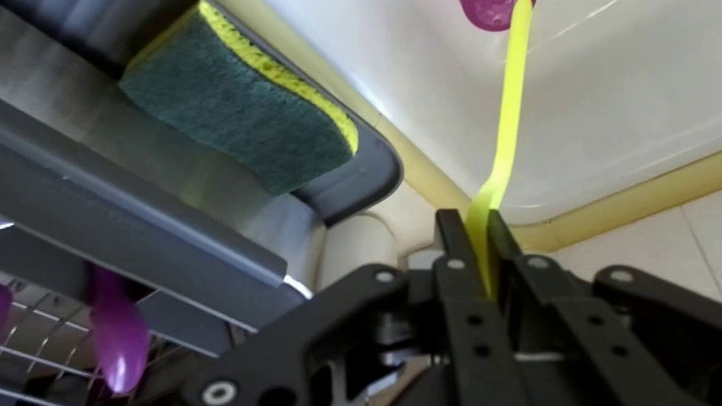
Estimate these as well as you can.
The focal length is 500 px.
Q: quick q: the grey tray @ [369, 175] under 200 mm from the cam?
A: no
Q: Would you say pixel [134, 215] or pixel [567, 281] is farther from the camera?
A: Probably pixel [134, 215].
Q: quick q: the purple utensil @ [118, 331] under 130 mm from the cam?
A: no
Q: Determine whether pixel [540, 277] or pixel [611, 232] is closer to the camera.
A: Pixel [540, 277] is closer.
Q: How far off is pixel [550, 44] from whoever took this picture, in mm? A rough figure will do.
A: I'd say 494 mm.
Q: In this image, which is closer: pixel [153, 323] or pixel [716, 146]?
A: The nearer one is pixel [153, 323].
